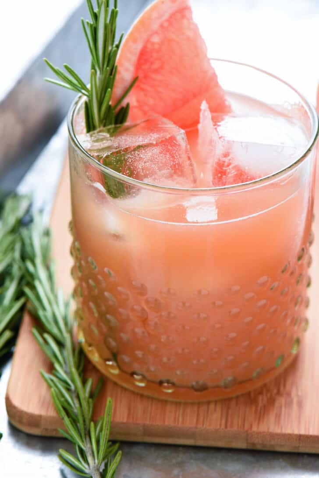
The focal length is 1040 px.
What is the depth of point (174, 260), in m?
0.356
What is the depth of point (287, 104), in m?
0.390
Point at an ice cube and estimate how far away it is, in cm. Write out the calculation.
Location: (145, 152)
Opposite edges: (79, 138), (193, 164)
Size in pixels = √((193 − 79)² + (164 − 138)²) = 117 px
Actual size ≈ 4.0 cm
Distance = focal length × actual size / size in pixels = 1040 × 4.0 / 117 = 35.6 cm
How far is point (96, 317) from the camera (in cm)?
39.8
